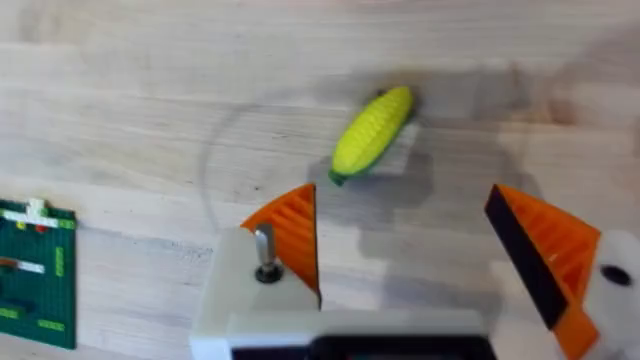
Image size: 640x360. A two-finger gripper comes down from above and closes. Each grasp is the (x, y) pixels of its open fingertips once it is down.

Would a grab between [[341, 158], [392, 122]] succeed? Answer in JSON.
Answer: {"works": false, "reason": "too_narrow"}

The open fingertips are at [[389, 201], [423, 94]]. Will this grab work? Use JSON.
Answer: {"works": false, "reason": "slips"}

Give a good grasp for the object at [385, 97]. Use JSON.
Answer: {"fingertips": [[342, 116], [397, 156]]}

